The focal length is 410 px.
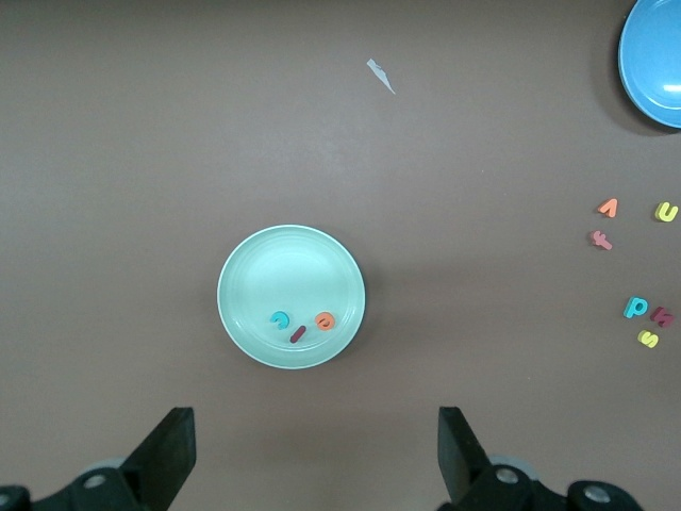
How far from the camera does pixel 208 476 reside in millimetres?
615

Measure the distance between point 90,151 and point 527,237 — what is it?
0.60m

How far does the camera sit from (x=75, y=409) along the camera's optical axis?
1.960 ft

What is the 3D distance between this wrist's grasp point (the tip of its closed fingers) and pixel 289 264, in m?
0.41

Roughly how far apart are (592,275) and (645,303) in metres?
0.09

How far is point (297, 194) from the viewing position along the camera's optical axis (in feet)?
1.83

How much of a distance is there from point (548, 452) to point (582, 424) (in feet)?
0.22

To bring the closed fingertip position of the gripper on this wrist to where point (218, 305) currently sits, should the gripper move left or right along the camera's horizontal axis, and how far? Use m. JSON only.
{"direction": "left", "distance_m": 0.156}

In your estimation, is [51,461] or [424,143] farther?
[51,461]

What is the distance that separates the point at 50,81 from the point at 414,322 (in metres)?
0.58

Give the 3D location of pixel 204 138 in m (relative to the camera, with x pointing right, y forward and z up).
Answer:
(-0.185, 0.547, 0.161)

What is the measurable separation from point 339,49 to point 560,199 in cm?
35.9

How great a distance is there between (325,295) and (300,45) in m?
0.33

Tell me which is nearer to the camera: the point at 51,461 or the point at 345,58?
the point at 345,58

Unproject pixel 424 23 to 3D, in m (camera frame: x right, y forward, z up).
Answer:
(0.104, 0.531, 0.306)

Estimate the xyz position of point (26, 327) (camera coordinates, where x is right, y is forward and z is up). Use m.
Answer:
(-0.451, 0.580, -0.095)

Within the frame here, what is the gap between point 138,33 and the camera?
527mm

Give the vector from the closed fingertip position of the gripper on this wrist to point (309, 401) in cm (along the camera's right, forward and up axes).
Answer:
(-4.0, 43.5, -14.4)

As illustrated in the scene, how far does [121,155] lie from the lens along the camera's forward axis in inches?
21.60

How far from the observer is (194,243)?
1.857ft

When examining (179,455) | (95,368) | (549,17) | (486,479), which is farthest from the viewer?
(95,368)

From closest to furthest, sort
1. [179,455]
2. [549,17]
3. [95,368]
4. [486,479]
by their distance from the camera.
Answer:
[486,479], [179,455], [549,17], [95,368]

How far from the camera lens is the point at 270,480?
0.62 meters

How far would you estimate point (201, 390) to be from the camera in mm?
595

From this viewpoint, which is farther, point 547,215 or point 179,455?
point 547,215

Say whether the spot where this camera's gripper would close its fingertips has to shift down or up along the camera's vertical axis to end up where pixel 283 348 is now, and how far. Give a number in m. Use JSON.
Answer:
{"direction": "down", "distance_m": 0.061}

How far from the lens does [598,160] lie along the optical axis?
1.826 feet
